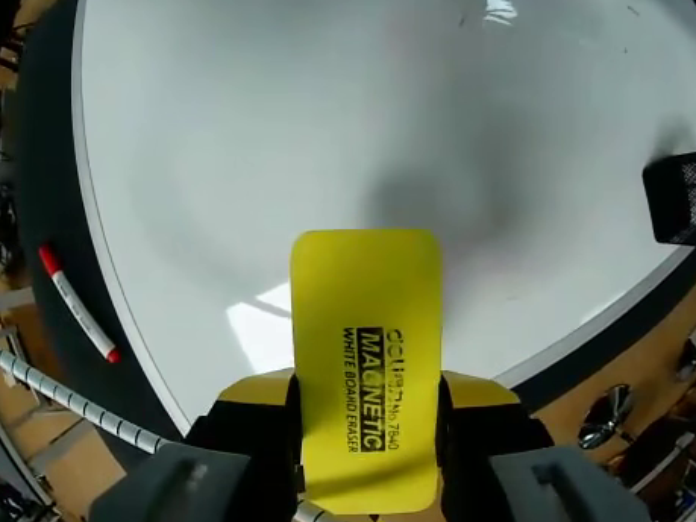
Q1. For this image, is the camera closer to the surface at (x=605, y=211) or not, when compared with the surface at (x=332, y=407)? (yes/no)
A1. no

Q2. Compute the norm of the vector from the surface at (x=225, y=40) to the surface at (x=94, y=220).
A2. 0.183 m

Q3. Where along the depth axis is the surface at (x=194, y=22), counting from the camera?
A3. 0.186 m

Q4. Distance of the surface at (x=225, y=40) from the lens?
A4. 0.188 m

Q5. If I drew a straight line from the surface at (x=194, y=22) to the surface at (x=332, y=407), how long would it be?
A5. 0.285 m

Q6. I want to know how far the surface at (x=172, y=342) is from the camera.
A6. 0.217 m

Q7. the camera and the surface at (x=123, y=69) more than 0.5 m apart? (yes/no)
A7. no

